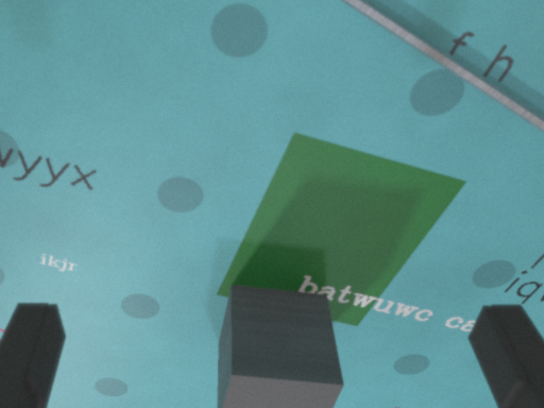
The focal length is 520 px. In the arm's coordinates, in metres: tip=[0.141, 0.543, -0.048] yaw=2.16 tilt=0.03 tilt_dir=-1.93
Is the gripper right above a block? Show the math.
Block: pixel (277, 351)
Going straight down, the gripper lands at: (257, 163)
Offset right in the image: about 0.007 m
Offset up in the image: about -0.050 m
Image right, in the arm's axes = (cos(yaw), sin(yaw)) = (cos(2.16), sin(2.16)) = (-0.556, 0.831)
Image up, in the arm's axes = (-sin(yaw), cos(yaw)) = (-0.831, -0.556)
Move = offset right * image right + offset up * image up = 0.007 * (-0.556, 0.831) + (-0.050) * (-0.831, -0.556) = (0.038, 0.034) m
Goal = tip + move = (0.141, 0.543) + (0.038, 0.034) = (0.179, 0.577) m
Length of the move = sqrt(0.038^2 + 0.034^2) = 0.051 m
Lined up (within 0.02 m)? 0.051 >= 0.02, so no
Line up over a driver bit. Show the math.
Driver bit: pixel (430, 50)
Going straight down, the gripper lands at: (257, 163)
Offset right in the image: about 0.038 m
Offset up in the image: about 0.035 m
Image right, in the arm's axes = (cos(yaw), sin(yaw)) = (cos(2.16), sin(2.16)) = (-0.556, 0.831)
Image up, in the arm's axes = (-sin(yaw), cos(yaw)) = (-0.831, -0.556)
Move = offset right * image right + offset up * image up = 0.038 * (-0.556, 0.831) + 0.035 * (-0.831, -0.556) = (-0.050, 0.012) m
Goal = tip + move = (0.141, 0.543) + (-0.050, 0.012) = (0.091, 0.555) m
Length of the move = sqrt((-0.050)^2 + 0.012^2) = 0.051 m
Lined up to begin with (within 0.02 m)? 0.051 >= 0.02, so no
